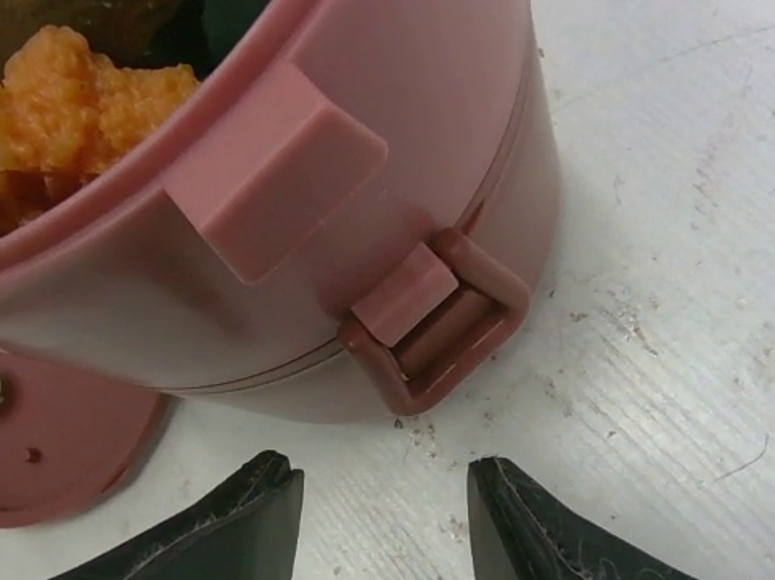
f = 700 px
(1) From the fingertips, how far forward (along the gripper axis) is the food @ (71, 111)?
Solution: Approximately 2.9 cm.
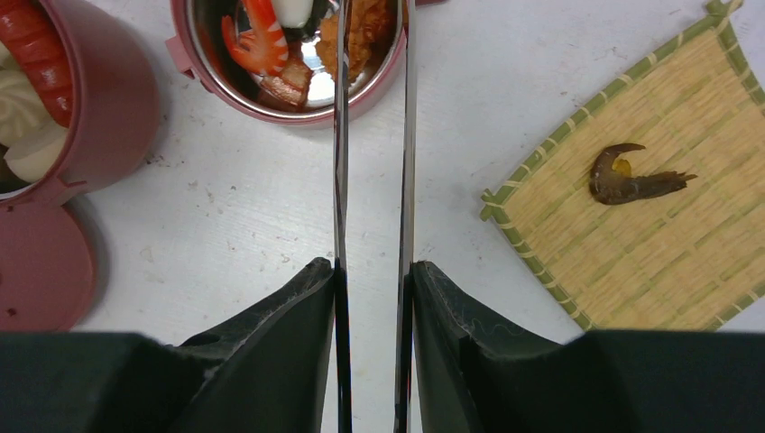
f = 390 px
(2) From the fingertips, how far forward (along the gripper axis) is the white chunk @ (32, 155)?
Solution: Approximately 10.2 cm.
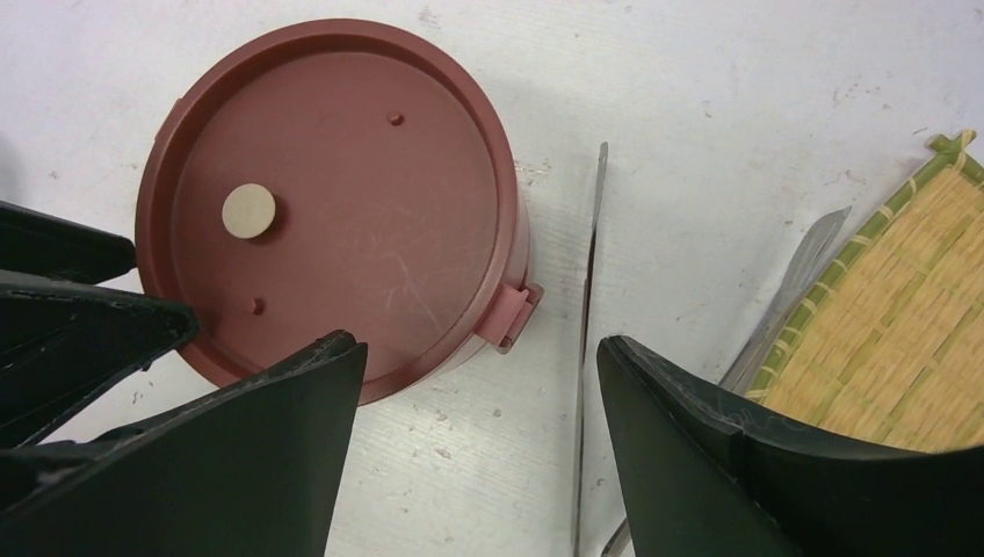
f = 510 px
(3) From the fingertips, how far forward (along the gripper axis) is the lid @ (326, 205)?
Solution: Approximately 6.0 cm.
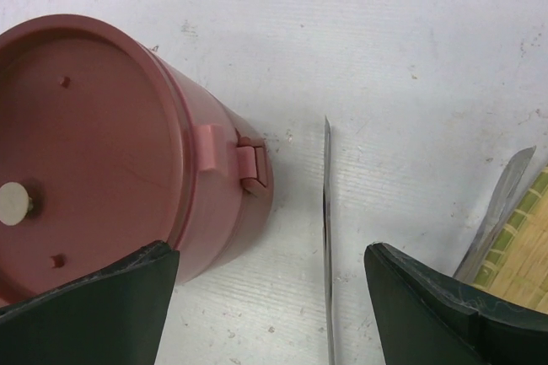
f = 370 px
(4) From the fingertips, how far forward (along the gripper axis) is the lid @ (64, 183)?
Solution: Approximately 3.9 cm.
